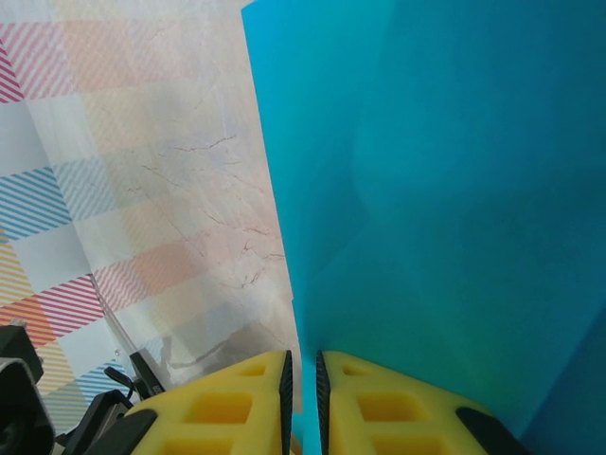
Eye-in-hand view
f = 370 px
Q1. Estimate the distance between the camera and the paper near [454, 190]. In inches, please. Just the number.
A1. 2.0

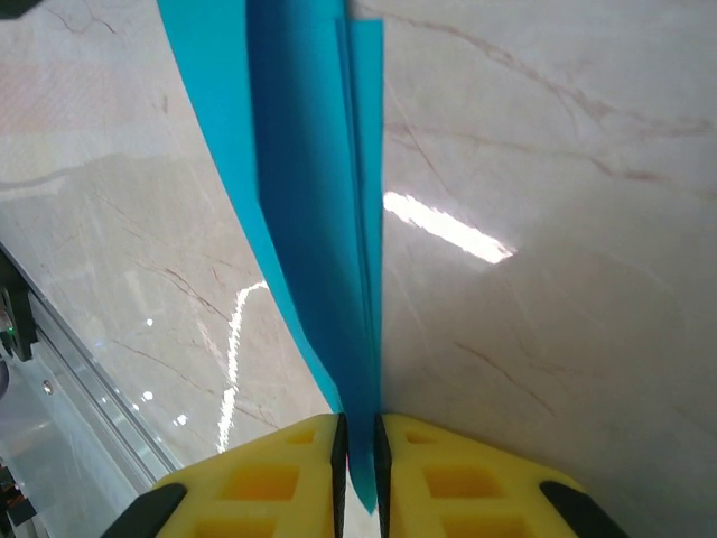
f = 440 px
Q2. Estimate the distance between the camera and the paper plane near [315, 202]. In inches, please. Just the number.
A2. 3.2

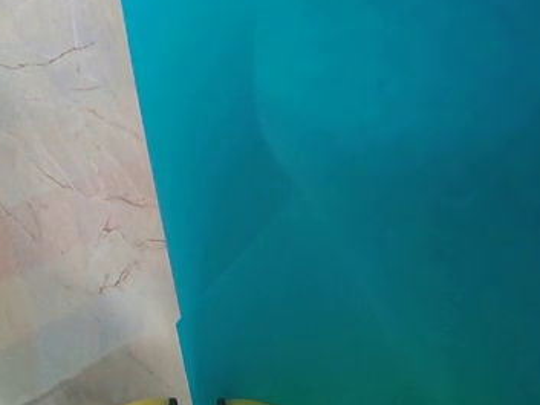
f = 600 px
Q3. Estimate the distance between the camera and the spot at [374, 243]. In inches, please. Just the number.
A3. 2.5

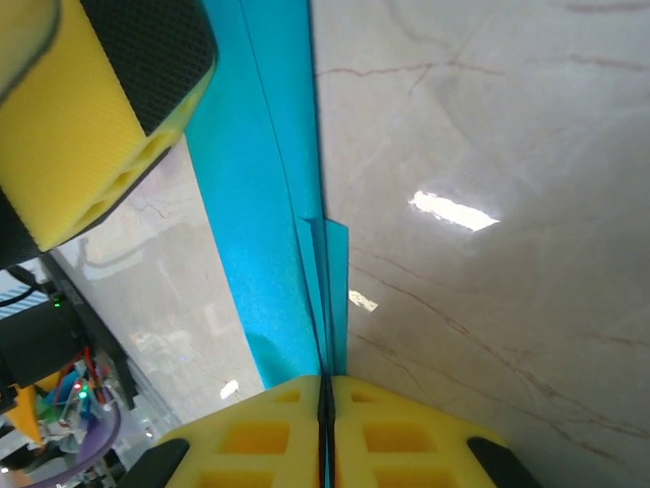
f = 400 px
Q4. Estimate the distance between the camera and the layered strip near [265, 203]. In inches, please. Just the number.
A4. 3.3

